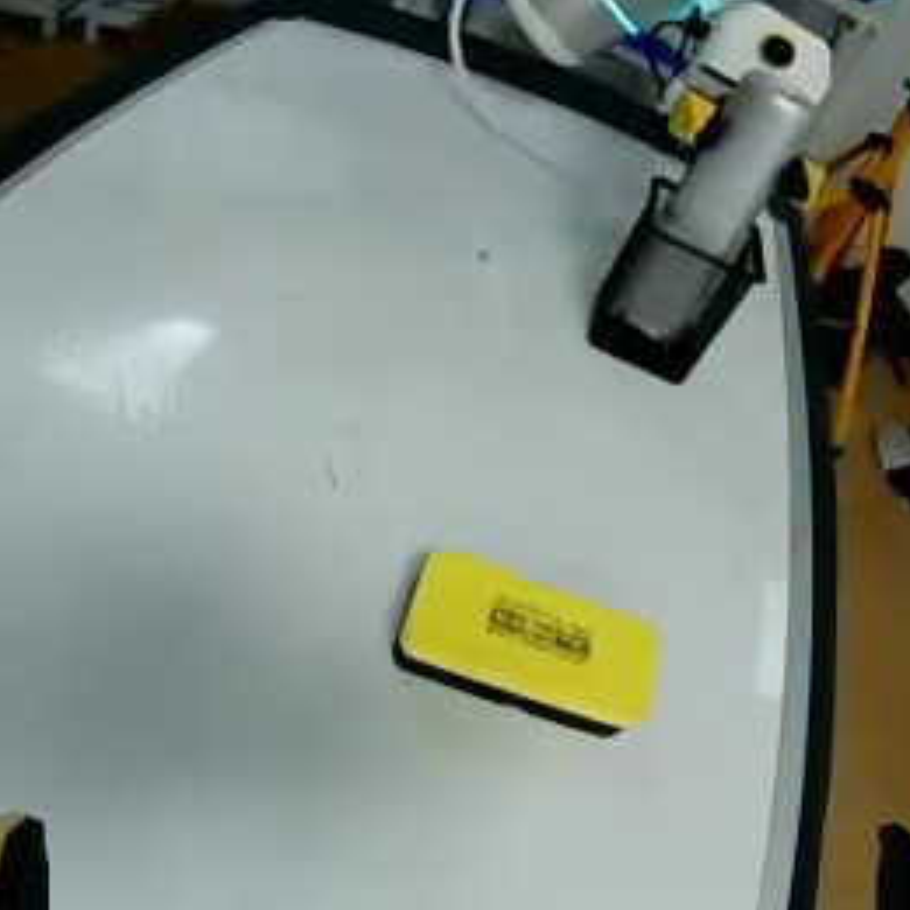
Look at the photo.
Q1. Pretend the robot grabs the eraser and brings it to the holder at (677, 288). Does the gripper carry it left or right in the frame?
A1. right

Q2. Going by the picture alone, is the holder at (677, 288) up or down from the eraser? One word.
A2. up

